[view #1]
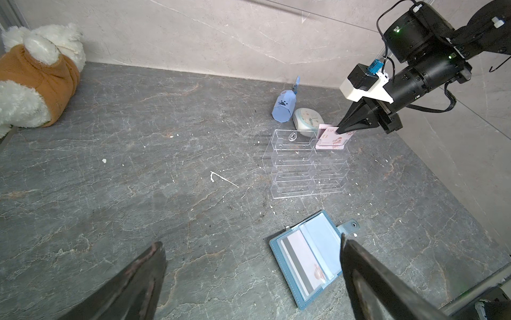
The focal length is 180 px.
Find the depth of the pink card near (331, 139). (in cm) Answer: 43.0 cm.
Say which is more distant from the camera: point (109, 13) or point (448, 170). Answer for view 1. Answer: Point (448, 170).
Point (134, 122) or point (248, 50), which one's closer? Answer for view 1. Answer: Point (134, 122).
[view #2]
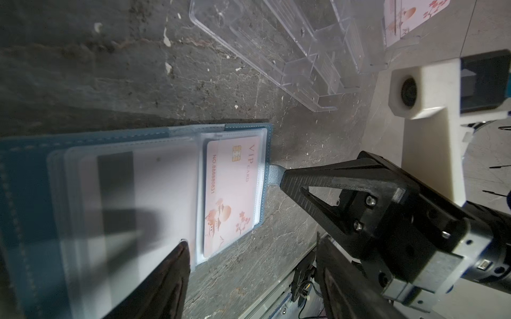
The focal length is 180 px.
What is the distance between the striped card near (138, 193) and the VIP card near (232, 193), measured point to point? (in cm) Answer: 7.0 cm.
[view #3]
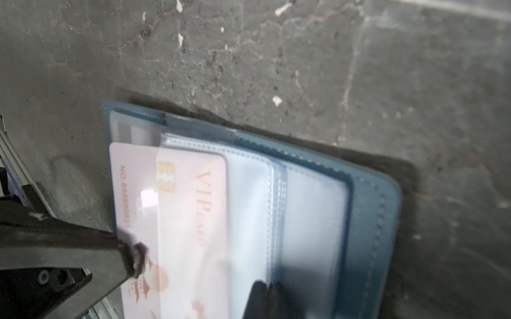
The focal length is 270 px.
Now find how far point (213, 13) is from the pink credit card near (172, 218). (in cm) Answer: 7.8 cm.
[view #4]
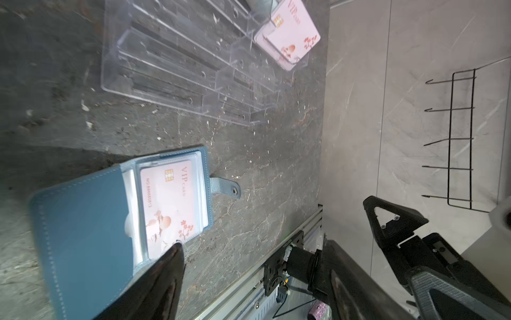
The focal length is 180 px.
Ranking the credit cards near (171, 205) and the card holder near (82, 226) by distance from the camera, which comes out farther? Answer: The credit cards.
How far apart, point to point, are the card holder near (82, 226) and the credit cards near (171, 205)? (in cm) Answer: 7.1 cm.
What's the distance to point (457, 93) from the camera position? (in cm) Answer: 49.2 cm.
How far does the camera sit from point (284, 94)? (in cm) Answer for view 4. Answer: 40.2 cm.
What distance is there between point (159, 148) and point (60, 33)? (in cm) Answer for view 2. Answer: 5.4 cm.
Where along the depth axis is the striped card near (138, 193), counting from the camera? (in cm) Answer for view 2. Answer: 9.0 cm.
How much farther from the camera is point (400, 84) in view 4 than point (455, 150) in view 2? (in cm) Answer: 45.9 cm.
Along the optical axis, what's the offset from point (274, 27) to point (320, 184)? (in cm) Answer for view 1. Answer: -13.9 cm.
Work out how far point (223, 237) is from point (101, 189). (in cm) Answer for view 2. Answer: 9.7 cm.
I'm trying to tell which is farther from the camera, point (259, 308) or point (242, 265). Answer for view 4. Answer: Point (259, 308).
